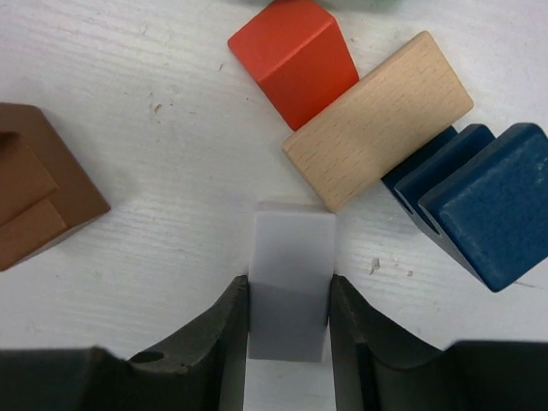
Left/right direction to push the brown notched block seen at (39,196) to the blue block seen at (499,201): right.
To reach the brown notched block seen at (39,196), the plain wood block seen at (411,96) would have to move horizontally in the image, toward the left.
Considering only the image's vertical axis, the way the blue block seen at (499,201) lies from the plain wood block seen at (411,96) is down.
